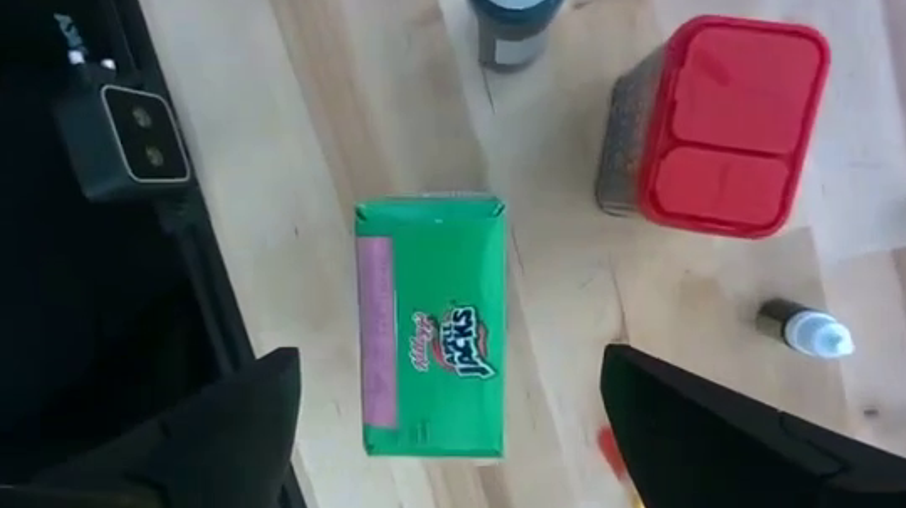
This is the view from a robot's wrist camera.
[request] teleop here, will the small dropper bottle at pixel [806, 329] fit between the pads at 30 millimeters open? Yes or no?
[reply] yes
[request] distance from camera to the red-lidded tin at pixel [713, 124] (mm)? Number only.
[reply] 167
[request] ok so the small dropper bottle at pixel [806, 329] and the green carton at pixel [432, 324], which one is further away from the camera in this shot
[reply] small dropper bottle
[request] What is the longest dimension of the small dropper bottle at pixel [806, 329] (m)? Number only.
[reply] 0.043
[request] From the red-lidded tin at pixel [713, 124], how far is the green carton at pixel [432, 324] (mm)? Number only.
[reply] 109
